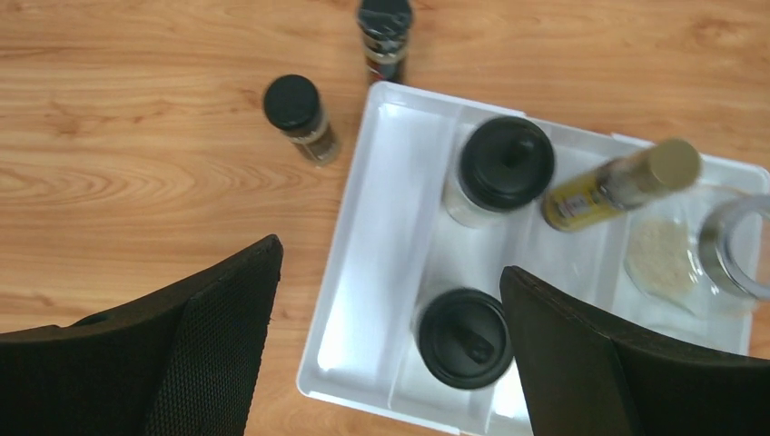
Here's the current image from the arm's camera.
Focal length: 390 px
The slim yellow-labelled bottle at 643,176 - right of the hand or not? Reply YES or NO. YES
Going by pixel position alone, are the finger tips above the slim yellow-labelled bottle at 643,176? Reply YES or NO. NO.
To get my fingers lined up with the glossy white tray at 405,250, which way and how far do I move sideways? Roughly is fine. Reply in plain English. Measured sideways from the fingers, the position of the glossy white tray at 405,250 is 1 cm to the right.
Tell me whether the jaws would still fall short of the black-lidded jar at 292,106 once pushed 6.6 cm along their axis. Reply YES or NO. YES
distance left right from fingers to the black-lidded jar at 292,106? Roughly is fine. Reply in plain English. Centering the tool tip on the black-lidded jar at 292,106 calls for a sideways translation of 7 cm to the left.
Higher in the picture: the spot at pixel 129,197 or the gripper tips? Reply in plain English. The spot at pixel 129,197 is higher in the picture.
